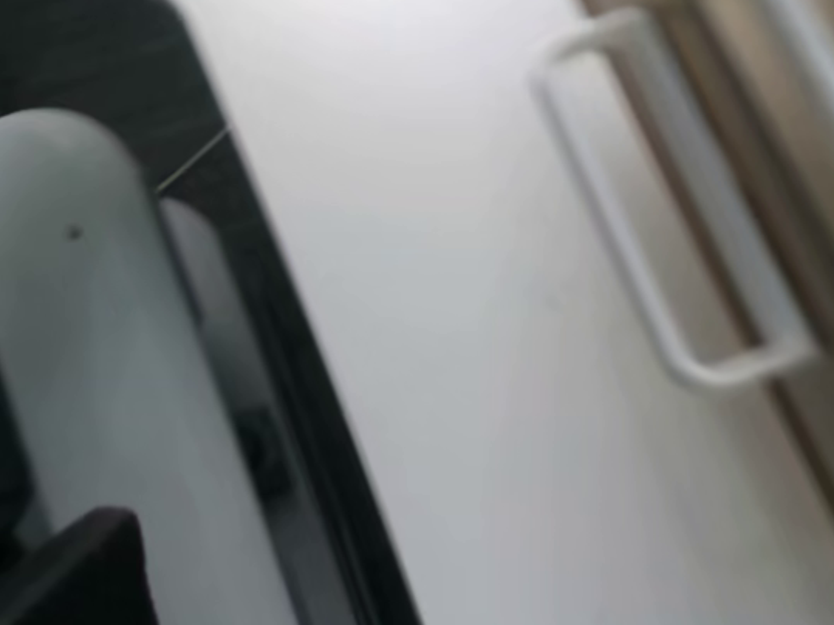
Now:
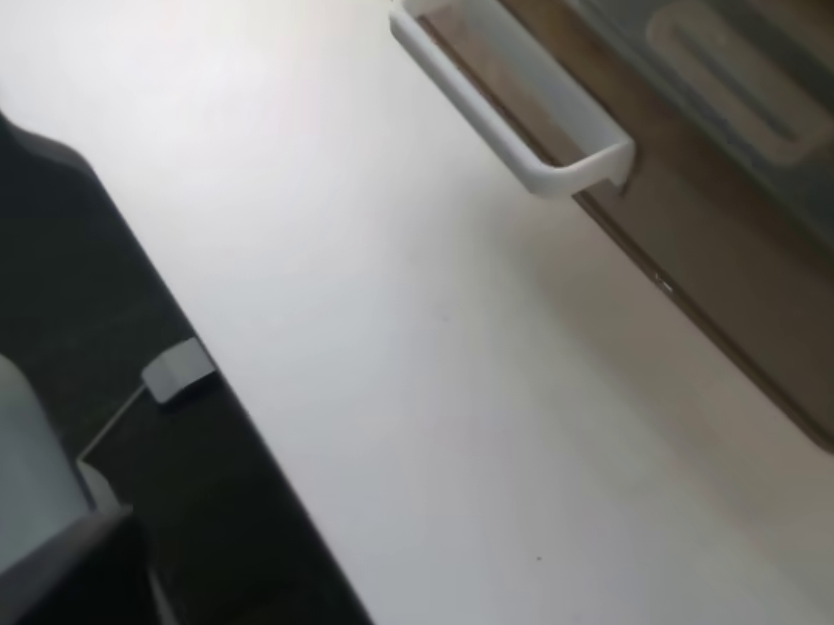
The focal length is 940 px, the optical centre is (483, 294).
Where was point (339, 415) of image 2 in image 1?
[417, 404]
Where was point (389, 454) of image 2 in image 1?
[459, 459]
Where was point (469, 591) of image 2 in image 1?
[508, 623]
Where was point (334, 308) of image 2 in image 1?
[435, 278]
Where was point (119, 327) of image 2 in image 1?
hidden
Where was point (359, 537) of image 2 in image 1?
[413, 540]
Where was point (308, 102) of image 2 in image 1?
out of view
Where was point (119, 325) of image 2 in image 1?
hidden
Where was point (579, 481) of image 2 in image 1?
[647, 539]
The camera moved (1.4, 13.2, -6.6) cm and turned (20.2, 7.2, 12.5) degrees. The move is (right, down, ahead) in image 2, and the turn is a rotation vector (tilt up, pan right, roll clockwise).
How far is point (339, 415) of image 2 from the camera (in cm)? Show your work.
Same point in image 1: (417, 404)
Lens distortion: small
With the camera's turn undone = (417, 404) rotated by (-20.2, -7.2, -12.5) degrees = (350, 801)
Shift in y = 801 - 415 = 386 px
Pixels from centre = 801 - 294 = 507 px
Depth = (focal length * move down - pixels from centre * move ahead) / shift = (940 * 13.2 - 507 * (-6.6)) / 386 = (12408 - (-3346.2)) / 386 = 15754.2 / 386 = 40.8 cm
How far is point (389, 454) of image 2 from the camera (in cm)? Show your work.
Same point in image 1: (459, 459)
Lens distortion: small
With the camera's turn undone = (459, 459) rotated by (-20.2, -7.2, -12.5) degrees = (410, 857)
Shift in y = 857 - 454 = 403 px
Pixels from centre = 857 - 294 = 563 px
Depth = (focal length * move down - pixels from centre * move ahead) / shift = (940 * 13.2 - 563 * (-6.6)) / 403 = (12408 - (-3715.8)) / 403 = 16123.8 / 403 = 40.0 cm
